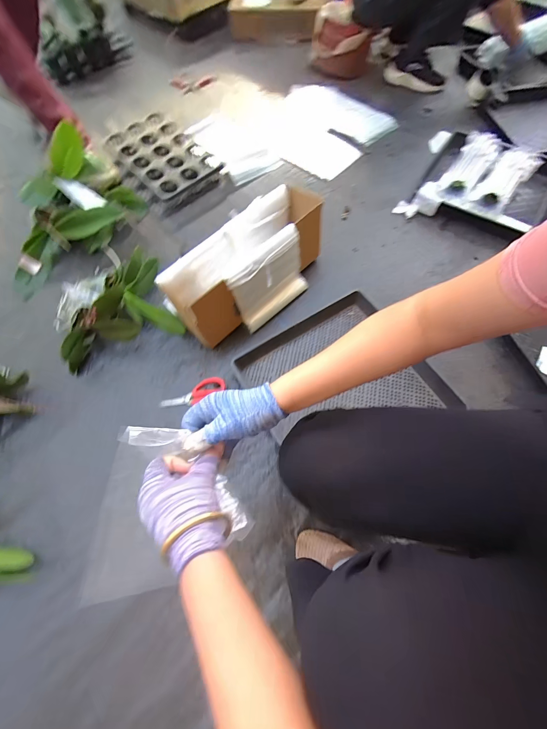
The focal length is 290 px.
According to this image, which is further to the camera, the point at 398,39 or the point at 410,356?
the point at 398,39

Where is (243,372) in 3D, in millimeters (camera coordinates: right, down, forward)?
(-80, 20, 755)

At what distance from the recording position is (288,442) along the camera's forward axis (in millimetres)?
398

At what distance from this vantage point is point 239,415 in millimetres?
339

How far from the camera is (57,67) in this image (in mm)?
1334

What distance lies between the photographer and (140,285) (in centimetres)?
81.9

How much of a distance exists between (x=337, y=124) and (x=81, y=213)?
101.4 cm

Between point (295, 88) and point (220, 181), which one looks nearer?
point (220, 181)

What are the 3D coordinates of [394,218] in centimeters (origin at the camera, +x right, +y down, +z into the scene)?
(39.9, -48.5, 94.8)

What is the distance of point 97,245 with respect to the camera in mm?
922

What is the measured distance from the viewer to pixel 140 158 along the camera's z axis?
1.066m

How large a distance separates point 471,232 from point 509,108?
0.699m

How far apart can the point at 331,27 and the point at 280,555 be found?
192.5 cm

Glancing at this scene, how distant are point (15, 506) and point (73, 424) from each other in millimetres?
202

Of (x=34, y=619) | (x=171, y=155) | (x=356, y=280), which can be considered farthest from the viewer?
(x=171, y=155)

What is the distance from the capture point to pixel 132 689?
499mm

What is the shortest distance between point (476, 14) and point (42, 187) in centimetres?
177.3

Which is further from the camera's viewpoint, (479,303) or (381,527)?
(381,527)

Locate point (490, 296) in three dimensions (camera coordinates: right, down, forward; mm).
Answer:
(227, -71, 299)

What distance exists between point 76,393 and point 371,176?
3.909 feet

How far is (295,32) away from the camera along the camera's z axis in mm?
1469

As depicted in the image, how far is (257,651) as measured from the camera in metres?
0.216

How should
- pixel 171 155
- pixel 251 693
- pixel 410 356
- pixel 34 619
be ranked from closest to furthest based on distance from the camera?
pixel 251 693 < pixel 410 356 < pixel 34 619 < pixel 171 155
